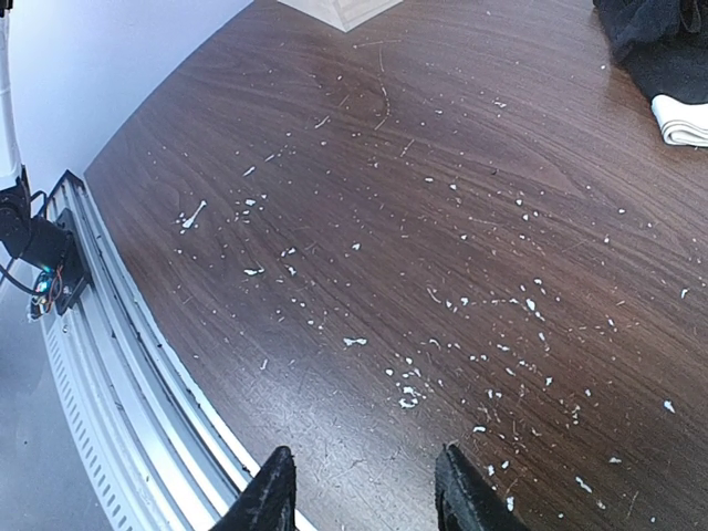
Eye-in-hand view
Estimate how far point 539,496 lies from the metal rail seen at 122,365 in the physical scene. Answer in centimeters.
~34.1 cm
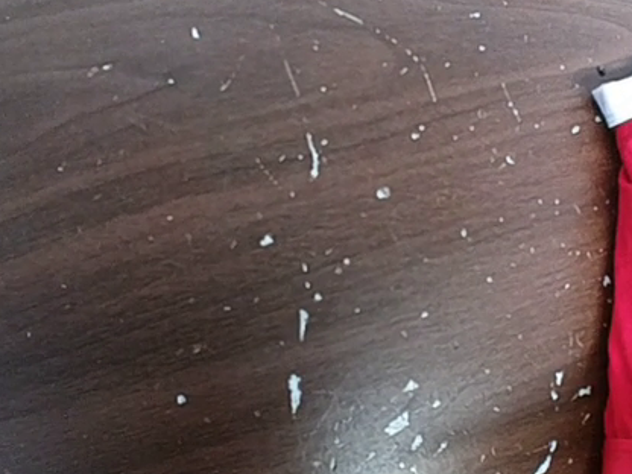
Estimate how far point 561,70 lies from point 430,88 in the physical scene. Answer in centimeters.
~7.6 cm
